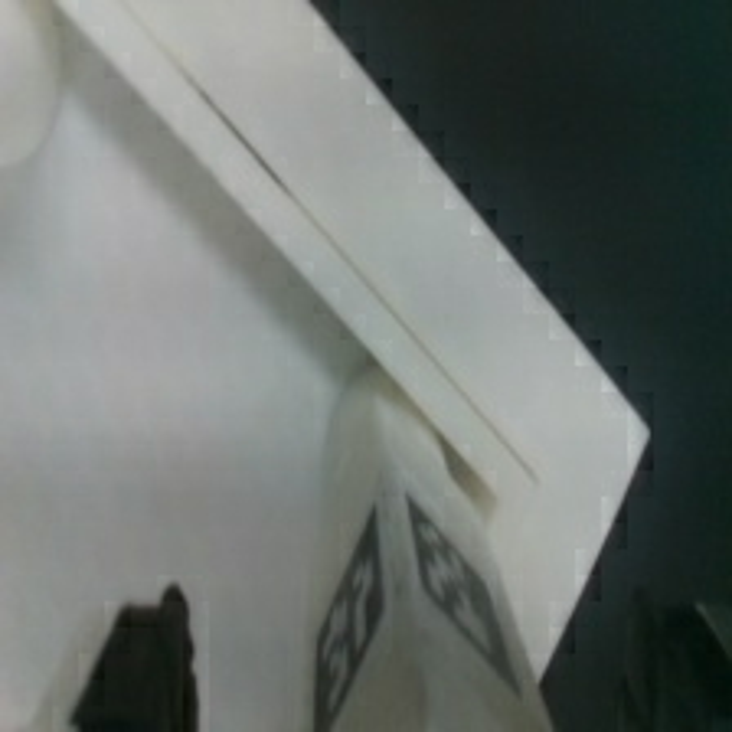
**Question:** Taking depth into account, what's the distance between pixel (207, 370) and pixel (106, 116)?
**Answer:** 45 mm

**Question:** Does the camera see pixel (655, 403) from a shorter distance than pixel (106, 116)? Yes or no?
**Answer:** no

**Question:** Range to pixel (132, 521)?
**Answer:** 151 mm

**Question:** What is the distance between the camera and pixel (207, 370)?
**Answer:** 145 mm

